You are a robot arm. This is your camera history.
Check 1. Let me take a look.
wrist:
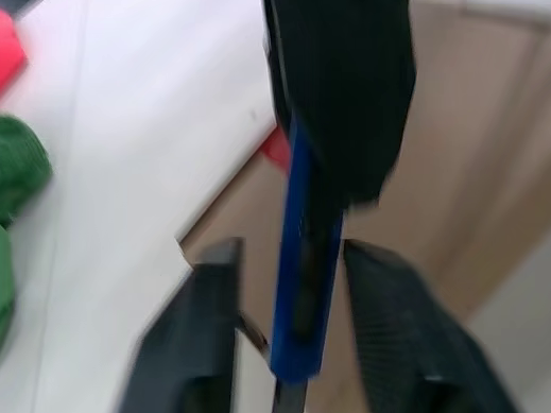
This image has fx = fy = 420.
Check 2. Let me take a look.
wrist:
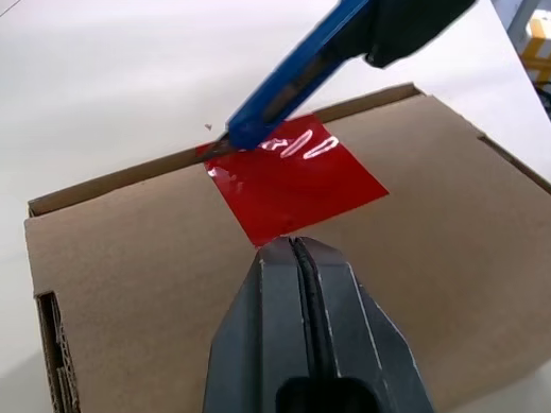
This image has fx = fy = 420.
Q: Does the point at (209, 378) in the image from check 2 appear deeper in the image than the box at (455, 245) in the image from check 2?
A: Nope.
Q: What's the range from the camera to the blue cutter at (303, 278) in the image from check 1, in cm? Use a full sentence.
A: The camera's distance to the blue cutter at (303, 278) in the image from check 1 comes out to 9.9 centimeters.
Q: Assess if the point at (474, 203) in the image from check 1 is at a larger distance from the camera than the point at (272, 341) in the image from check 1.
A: Yep.
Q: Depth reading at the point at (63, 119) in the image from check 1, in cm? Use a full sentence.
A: The point at (63, 119) in the image from check 1 is at a depth of 45.7 centimeters.
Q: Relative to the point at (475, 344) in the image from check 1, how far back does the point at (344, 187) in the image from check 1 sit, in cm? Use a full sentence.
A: Measured from the camera, the point at (344, 187) in the image from check 1 sits behind the point at (475, 344) in the image from check 1 by 2.4 centimeters.
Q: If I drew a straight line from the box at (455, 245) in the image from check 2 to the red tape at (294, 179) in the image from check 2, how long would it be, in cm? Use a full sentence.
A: Measured in 3D, the distance from the box at (455, 245) in the image from check 2 to the red tape at (294, 179) in the image from check 2 is 5.2 centimeters.
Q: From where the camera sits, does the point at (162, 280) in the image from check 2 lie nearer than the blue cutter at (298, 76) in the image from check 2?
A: Yep.
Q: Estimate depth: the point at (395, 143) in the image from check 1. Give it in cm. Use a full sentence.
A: The camera is separated from the point at (395, 143) in the image from check 1 by 8.9 centimeters.
